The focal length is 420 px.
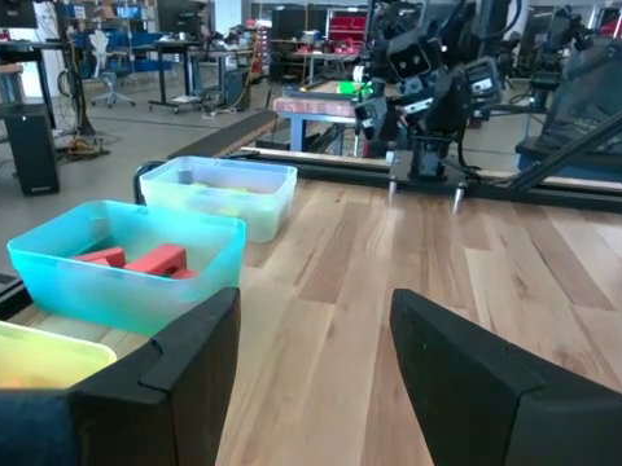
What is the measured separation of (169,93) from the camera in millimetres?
5842

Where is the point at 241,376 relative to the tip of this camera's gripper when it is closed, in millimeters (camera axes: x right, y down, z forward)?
(-56, 88, 203)

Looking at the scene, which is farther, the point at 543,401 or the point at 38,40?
the point at 38,40

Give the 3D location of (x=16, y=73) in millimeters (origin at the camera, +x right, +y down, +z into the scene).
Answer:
(-2565, -1393, 3476)

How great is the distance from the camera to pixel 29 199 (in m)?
2.938

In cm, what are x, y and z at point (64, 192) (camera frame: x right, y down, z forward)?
(-188.7, -31.2, 308.2)

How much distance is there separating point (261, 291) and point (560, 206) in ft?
1.742

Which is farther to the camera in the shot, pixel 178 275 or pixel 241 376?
pixel 178 275

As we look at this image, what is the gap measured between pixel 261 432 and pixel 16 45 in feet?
15.600

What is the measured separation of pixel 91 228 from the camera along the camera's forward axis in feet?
1.439

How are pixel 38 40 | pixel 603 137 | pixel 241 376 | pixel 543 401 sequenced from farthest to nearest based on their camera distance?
pixel 38 40 > pixel 603 137 > pixel 241 376 > pixel 543 401

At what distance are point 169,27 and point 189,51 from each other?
37.5 cm

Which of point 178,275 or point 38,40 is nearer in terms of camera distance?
point 178,275

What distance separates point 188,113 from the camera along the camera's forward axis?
560.3 cm

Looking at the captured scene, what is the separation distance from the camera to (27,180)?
3.026 m

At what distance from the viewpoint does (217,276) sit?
351 millimetres

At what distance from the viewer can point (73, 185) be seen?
3.227 metres

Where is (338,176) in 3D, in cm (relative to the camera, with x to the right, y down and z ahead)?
(4.8, -10.0, 75.6)

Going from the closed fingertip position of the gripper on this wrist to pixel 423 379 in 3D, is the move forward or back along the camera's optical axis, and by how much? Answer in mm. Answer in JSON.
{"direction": "back", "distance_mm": 20}

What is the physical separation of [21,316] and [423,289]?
1.263 feet

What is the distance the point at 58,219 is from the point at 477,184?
61.3cm

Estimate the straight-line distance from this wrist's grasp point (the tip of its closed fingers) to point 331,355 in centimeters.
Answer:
24.4

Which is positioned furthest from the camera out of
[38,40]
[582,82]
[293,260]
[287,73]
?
[287,73]

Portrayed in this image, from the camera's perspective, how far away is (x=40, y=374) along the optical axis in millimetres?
251

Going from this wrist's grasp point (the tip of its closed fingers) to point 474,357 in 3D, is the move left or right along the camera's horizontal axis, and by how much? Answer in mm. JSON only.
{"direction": "right", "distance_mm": 24}

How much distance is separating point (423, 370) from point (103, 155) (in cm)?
447.4

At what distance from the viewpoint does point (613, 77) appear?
2.337 meters
